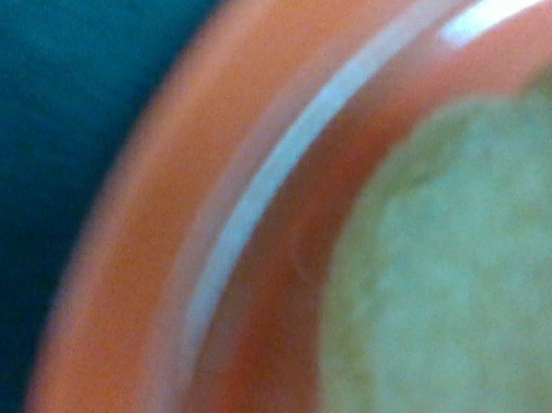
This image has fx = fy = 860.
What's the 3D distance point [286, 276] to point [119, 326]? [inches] Approximately 0.9 in.
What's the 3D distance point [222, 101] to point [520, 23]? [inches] Approximately 1.5 in.
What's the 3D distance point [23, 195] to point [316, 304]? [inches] Approximately 1.5 in.
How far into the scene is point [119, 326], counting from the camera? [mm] The camera is 91 mm from point [119, 326].
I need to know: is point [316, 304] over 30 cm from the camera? Nope.
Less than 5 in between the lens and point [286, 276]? Yep.
